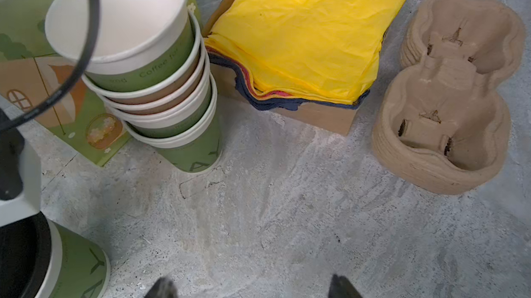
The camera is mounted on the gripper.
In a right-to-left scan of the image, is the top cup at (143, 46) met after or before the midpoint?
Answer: after
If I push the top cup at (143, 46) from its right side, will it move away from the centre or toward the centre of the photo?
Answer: away from the centre
